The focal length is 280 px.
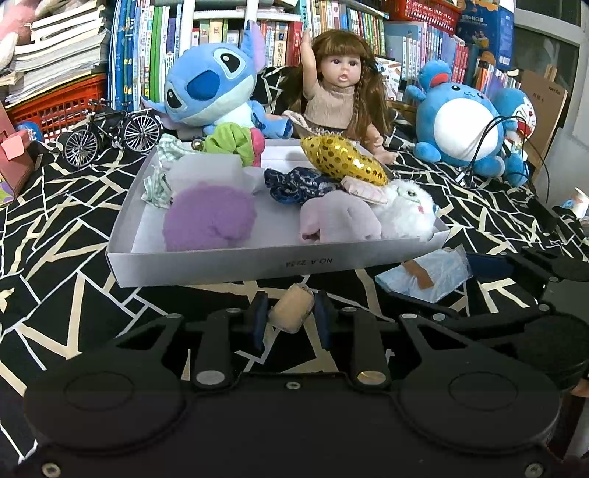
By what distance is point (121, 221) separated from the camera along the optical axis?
20.1 cm

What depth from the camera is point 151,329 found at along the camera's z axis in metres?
0.08

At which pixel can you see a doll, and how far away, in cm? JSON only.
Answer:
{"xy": [342, 95], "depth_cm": 42.4}

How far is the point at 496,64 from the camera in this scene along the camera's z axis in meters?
0.51

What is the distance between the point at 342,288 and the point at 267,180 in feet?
0.45

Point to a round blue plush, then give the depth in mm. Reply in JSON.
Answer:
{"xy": [459, 125], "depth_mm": 434}

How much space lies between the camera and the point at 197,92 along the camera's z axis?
1.069 feet

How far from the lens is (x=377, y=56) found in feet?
1.61

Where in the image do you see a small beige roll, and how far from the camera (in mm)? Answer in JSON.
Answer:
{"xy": [291, 308], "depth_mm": 145}

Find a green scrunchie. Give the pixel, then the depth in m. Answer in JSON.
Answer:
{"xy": [231, 141], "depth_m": 0.289}

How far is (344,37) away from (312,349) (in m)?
0.44

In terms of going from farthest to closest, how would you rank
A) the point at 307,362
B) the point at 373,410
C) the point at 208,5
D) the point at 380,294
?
the point at 208,5 > the point at 380,294 > the point at 307,362 > the point at 373,410

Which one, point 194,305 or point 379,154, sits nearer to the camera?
point 194,305

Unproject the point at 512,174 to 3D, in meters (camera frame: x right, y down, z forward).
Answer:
(0.526, -0.138, 0.492)

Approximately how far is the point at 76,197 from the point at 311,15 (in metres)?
0.55

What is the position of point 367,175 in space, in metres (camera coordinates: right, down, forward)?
(0.075, -0.057, 0.265)

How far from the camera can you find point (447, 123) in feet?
1.46

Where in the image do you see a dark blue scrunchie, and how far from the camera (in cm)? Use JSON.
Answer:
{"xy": [294, 183], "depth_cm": 26.9}

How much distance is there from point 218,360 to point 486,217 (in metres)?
0.43

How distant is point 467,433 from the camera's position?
0.110 ft

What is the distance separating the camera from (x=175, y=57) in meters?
0.39

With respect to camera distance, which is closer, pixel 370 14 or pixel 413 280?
pixel 413 280

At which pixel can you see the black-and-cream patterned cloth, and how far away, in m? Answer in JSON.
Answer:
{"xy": [66, 258], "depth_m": 0.192}
